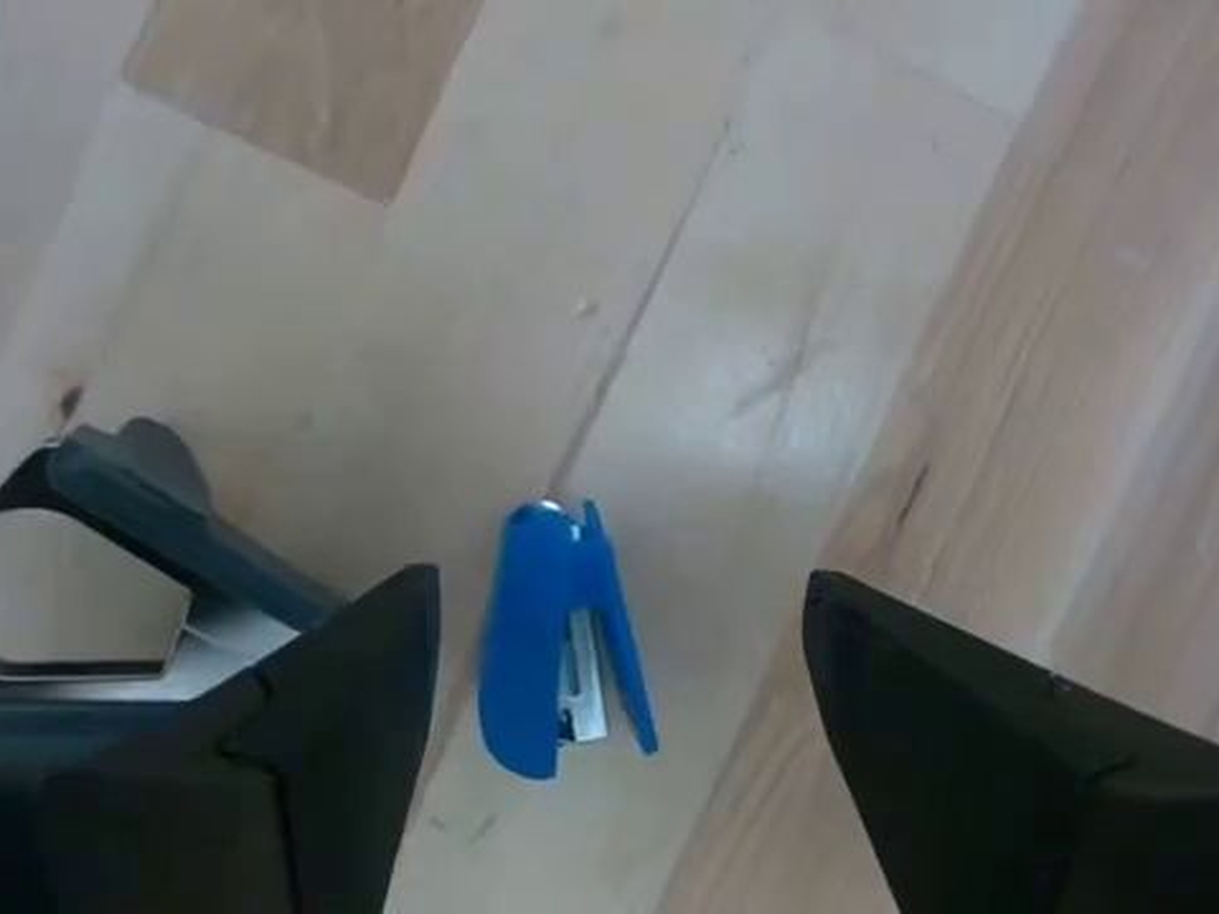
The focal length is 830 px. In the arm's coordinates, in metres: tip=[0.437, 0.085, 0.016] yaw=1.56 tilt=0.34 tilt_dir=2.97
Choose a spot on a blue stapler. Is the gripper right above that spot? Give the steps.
Blue stapler: pixel (559, 613)
Spot straight below the gripper: (618, 588)
Error right in the picture ≈ -0.008 m
Error up in the picture ≈ -0.004 m
Picture right, in the arm's axes = (cos(yaw), sin(yaw)) = (cos(1.56), sin(1.56)) = (0.011, 1.000)
Picture up, in the arm's axes = (-sin(yaw), cos(yaw)) = (-1.000, 0.011)
Move = error right × picture right + error up × picture up = -0.008 × (0.011, 1.000) + (-0.004) × (-1.000, 0.011) = (0.004, -0.008) m
Target = tip + move = (0.437, 0.085) + (0.004, -0.008) = (0.441, 0.077) m
Distance to move = √(0.004² + (-0.008)²) = 0.009 m
Lined up (within 0.02 m)? 0.009 < 0.02, so yes
